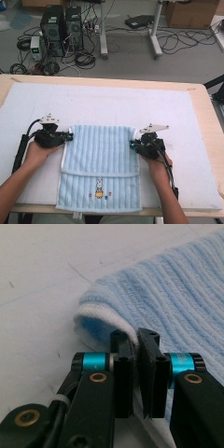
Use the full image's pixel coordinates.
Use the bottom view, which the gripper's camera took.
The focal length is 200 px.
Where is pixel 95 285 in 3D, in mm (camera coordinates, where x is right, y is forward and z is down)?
(-9, 112, -28)

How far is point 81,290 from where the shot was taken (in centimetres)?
13.4

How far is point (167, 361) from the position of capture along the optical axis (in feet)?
0.24

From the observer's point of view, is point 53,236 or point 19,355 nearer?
point 19,355

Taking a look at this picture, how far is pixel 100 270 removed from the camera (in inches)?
5.87

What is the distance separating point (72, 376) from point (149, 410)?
0.03 metres

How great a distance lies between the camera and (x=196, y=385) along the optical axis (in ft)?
0.22

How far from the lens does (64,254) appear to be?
150 mm

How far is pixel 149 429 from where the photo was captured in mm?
84

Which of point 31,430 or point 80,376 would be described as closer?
point 31,430

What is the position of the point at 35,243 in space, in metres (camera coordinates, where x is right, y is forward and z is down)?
(-0.057, 0.150, -0.069)

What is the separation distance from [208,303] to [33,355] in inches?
4.73

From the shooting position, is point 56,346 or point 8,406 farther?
point 56,346

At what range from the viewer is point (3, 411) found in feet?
0.29

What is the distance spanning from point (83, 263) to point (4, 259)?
0.174ft

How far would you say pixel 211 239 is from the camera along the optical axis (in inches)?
7.19

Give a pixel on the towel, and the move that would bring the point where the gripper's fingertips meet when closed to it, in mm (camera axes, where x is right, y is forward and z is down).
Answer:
(215, 302), offset (64, 33, -30)

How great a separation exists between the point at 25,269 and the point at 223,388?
0.431 ft
